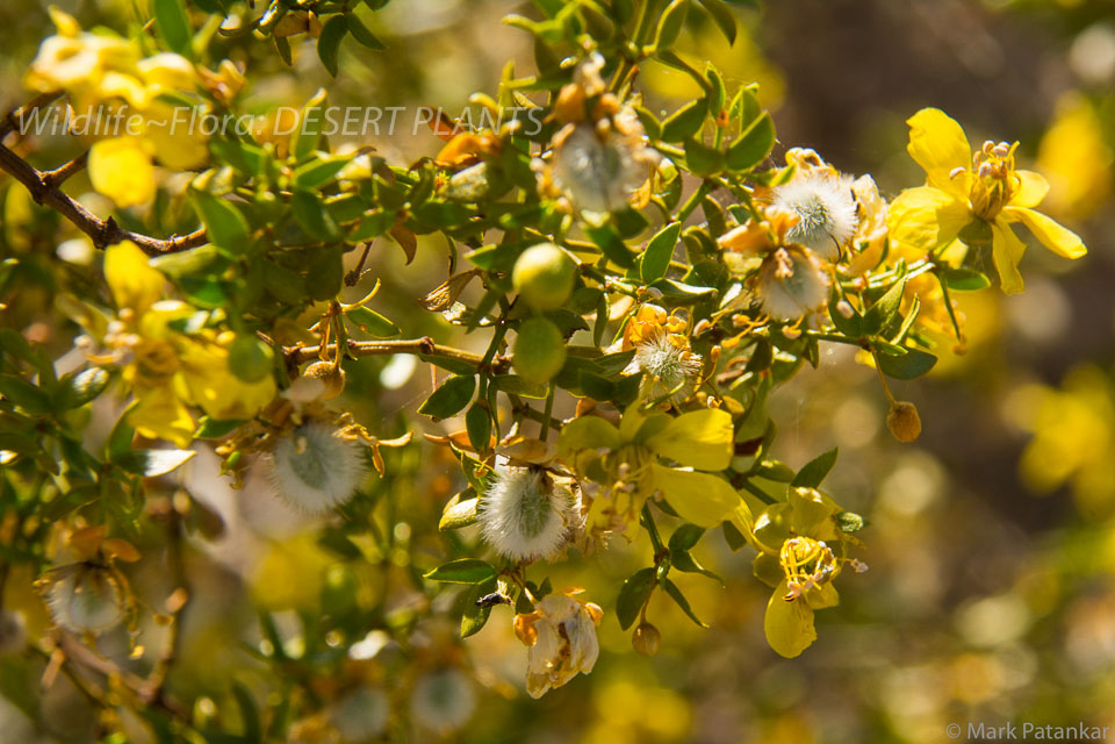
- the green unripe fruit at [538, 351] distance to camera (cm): 13.7
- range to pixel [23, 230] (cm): 21.8
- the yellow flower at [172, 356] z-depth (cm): 13.7
